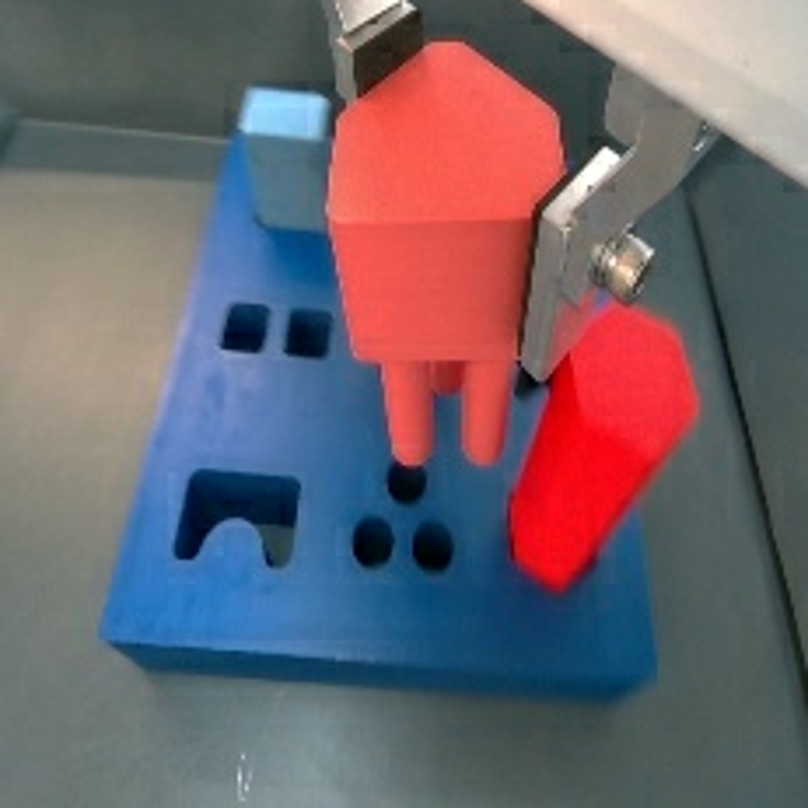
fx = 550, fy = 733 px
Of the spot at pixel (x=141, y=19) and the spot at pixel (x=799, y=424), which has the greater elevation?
the spot at pixel (x=141, y=19)

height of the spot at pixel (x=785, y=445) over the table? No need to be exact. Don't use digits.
two centimetres

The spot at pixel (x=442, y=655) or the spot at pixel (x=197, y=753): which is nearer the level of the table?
the spot at pixel (x=197, y=753)

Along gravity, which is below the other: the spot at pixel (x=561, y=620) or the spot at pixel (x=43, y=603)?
the spot at pixel (x=43, y=603)

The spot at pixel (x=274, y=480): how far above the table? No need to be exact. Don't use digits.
five centimetres

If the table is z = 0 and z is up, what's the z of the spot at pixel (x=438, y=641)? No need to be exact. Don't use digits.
five centimetres

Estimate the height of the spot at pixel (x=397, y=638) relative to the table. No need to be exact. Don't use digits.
five centimetres

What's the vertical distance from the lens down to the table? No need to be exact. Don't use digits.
twenty-nine centimetres

